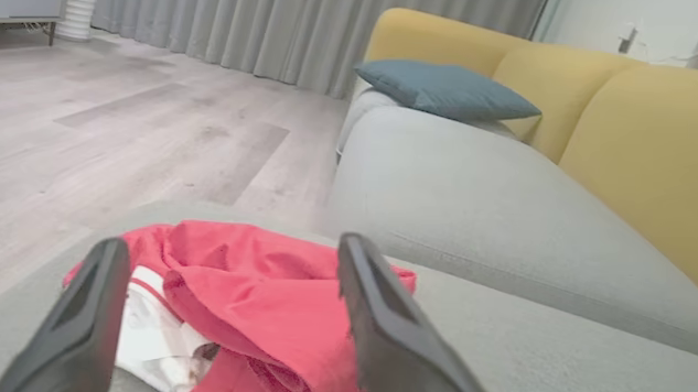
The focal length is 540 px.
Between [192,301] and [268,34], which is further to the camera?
[268,34]

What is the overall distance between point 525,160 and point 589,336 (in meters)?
0.964

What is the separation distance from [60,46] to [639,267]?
298.9 centimetres

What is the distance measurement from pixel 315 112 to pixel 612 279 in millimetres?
2508

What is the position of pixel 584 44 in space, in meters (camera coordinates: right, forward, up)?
(1.086, 2.811, 0.713)

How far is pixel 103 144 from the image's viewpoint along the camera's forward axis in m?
1.636

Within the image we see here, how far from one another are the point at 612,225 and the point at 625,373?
2.160 feet

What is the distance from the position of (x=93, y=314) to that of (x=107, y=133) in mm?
1842

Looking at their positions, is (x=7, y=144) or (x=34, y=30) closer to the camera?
(x=7, y=144)

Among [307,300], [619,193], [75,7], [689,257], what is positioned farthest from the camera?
[75,7]

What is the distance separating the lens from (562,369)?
1.476 feet

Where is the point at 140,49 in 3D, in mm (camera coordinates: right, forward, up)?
(-1414, 3520, 1021)

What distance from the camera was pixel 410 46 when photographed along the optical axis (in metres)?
2.942

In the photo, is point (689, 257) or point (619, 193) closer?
point (689, 257)

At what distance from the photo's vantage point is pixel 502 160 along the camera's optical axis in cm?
132.2

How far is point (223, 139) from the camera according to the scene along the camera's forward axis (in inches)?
82.49

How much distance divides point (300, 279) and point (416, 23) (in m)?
2.805

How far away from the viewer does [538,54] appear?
238.6 cm

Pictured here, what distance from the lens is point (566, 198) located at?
45.64 inches

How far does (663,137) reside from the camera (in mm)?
1297

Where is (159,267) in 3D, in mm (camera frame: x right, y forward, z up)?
(-119, 326, -45)

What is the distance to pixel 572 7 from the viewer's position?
3133mm

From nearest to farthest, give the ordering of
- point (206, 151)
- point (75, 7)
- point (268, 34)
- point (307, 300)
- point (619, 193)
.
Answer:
point (307, 300)
point (619, 193)
point (206, 151)
point (75, 7)
point (268, 34)
